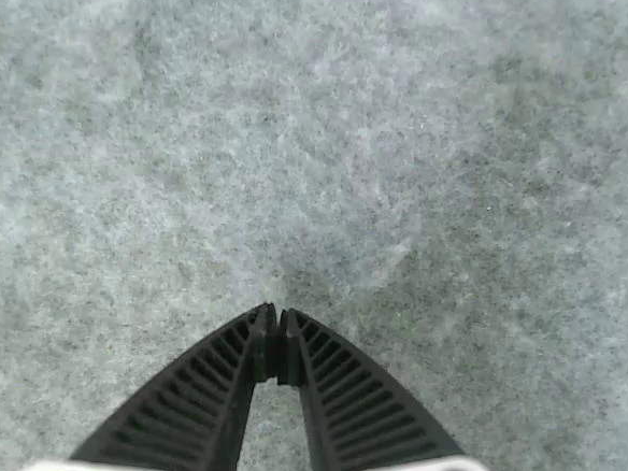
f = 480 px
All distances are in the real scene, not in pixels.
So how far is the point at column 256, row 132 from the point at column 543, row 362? 10.3 centimetres
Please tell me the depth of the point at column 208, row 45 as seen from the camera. 14.6 centimetres
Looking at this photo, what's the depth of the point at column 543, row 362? 13.2 centimetres
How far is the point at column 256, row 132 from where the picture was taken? 14.2 centimetres
